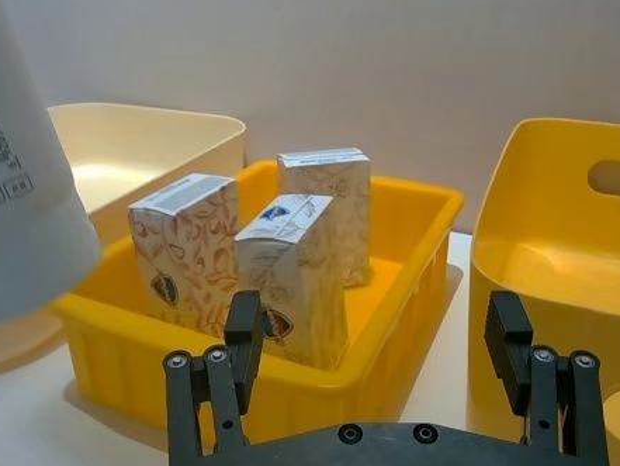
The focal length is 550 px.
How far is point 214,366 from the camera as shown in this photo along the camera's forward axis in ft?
0.489

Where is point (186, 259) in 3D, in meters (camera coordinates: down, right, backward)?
(0.015, -0.069, -0.316)

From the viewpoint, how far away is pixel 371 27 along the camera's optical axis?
47.7 cm

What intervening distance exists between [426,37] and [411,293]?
0.854 feet

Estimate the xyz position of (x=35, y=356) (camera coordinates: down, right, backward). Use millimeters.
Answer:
(76, -169, -356)

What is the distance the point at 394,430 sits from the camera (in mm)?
124

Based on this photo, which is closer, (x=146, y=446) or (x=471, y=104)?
(x=146, y=446)

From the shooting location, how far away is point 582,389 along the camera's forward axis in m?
0.140

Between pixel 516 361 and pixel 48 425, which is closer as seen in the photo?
pixel 516 361

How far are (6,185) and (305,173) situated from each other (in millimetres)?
231

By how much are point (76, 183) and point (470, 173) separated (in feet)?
1.397

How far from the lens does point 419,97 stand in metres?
0.484

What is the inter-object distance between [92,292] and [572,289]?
1.141 ft

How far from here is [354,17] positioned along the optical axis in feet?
1.573

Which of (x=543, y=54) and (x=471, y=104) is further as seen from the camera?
(x=471, y=104)

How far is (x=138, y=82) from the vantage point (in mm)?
619

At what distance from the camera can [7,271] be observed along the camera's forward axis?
170 millimetres

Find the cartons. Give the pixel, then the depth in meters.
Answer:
(300, 262), 0.271 meters
